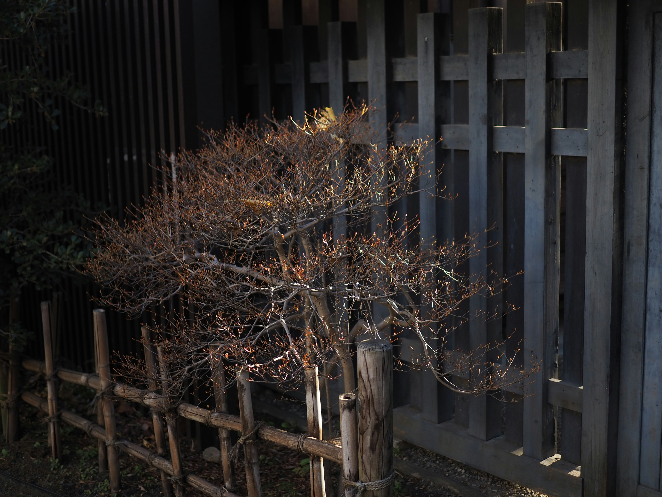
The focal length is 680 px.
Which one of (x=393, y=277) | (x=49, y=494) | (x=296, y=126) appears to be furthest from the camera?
(x=49, y=494)

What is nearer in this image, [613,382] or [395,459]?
[613,382]

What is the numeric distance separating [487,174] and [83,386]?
4048mm

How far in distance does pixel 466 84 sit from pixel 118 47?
8.88 feet

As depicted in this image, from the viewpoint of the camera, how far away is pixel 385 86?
4668 mm

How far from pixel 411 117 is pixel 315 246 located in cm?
120

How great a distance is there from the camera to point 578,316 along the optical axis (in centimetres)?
394

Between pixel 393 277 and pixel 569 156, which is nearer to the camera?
pixel 393 277

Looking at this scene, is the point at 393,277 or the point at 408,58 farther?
the point at 408,58

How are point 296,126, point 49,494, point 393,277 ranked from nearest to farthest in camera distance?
point 393,277 → point 296,126 → point 49,494

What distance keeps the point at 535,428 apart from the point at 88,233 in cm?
349

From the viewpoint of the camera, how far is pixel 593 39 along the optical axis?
353 cm

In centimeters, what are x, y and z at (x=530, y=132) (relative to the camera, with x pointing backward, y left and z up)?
(-388, -113, 66)

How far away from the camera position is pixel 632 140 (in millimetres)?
3521

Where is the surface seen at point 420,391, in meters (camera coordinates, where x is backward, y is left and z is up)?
(-4.94, -0.65, -1.03)

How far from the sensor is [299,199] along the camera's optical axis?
11.0ft

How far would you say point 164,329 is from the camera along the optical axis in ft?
15.4

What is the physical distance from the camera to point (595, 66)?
139 inches

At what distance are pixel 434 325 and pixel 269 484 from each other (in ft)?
5.03

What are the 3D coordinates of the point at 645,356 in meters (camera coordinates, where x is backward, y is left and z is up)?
(-3.65, -1.68, -0.58)

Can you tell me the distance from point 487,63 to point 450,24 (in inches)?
20.3

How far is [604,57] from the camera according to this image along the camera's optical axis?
3.49 m

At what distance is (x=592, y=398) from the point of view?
150 inches
